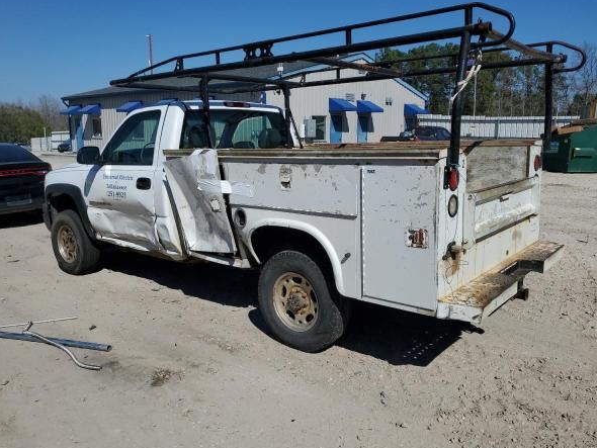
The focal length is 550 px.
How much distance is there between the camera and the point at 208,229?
5054 mm

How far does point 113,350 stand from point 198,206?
4.81ft

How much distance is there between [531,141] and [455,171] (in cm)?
188

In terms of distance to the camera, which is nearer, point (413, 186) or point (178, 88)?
point (413, 186)

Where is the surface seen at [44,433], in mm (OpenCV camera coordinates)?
(-1614, 1328, 3434)

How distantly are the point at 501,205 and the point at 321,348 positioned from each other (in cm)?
185

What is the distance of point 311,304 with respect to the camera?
4465 millimetres

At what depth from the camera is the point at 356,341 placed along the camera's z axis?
15.6 ft

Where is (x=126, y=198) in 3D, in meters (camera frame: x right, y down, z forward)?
(-1.83, -0.27, 5.80)

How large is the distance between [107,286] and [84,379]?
8.31ft

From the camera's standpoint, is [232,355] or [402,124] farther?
[402,124]

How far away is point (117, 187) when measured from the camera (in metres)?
5.89

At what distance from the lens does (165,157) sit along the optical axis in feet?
17.4

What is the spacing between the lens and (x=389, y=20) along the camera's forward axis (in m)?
3.98

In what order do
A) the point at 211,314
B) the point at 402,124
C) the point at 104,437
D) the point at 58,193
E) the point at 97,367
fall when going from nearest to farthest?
the point at 104,437 → the point at 97,367 → the point at 211,314 → the point at 58,193 → the point at 402,124

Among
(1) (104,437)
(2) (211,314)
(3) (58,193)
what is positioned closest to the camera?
(1) (104,437)

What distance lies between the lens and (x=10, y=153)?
1124cm

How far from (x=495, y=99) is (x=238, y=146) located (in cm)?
5681

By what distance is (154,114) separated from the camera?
18.5 ft

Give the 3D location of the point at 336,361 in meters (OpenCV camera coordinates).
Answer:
(0.30, 1.10, 4.37)

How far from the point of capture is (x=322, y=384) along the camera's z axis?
13.1 feet

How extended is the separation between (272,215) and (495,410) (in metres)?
2.16

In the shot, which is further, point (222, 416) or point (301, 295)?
point (301, 295)
